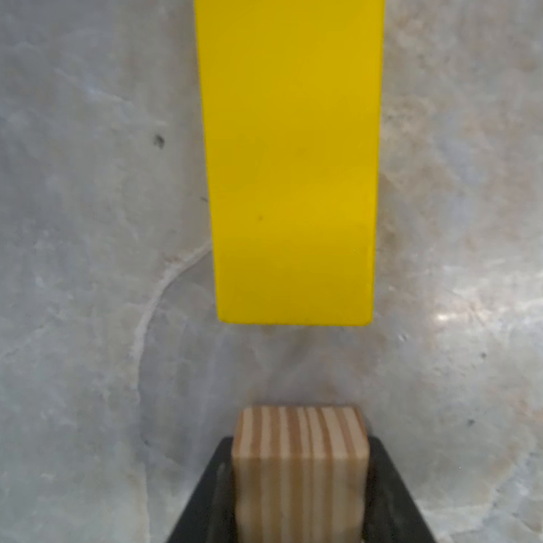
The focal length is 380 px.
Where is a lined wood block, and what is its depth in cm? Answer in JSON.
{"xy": [299, 451], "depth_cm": 7.9}
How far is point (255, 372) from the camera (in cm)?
9.2
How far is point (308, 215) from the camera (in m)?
0.067
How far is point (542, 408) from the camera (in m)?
0.090
